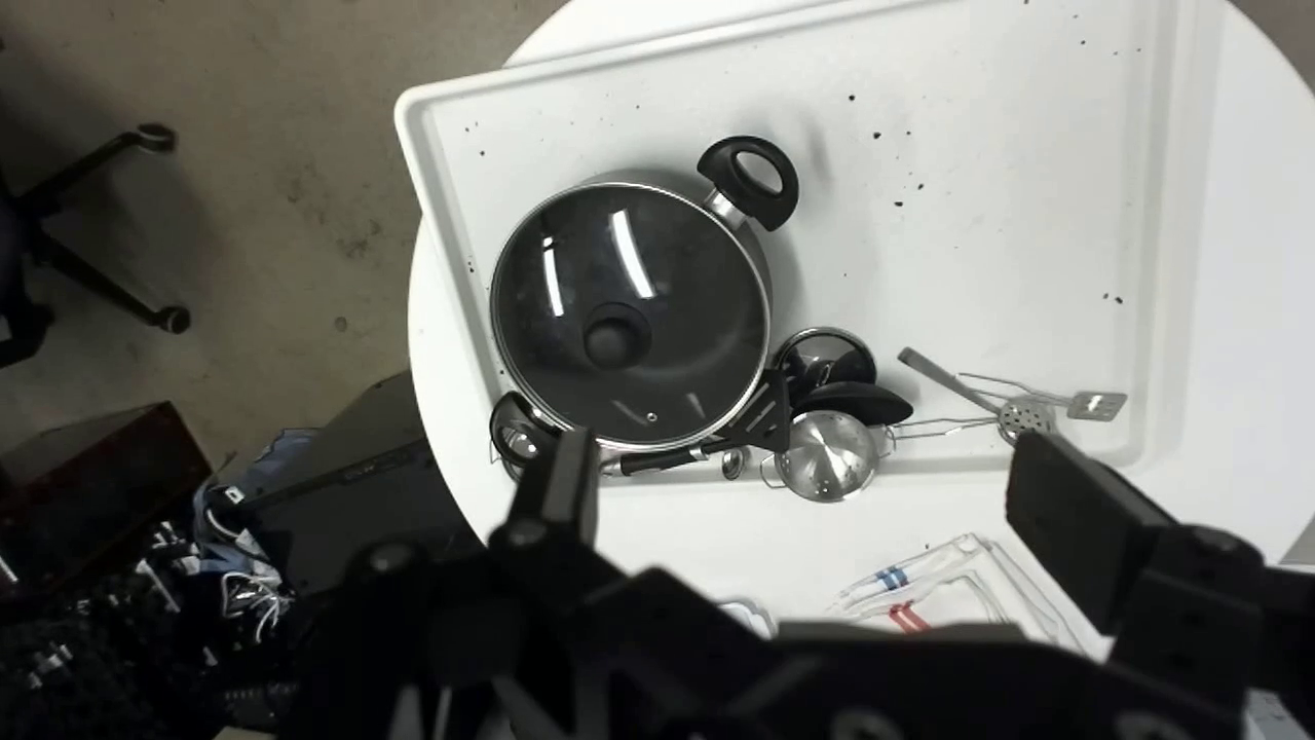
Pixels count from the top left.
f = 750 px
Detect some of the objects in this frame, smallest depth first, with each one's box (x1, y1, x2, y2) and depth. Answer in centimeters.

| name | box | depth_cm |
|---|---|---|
| small round pot lid | [491, 184, 769, 449] | 60.6 |
| white plastic tray | [396, 0, 1178, 465] | 64.3 |
| metal slotted spatula | [960, 373, 1129, 422] | 70.6 |
| black spatula | [603, 370, 792, 476] | 74.2 |
| clear plastic bag | [828, 533, 1081, 651] | 81.6 |

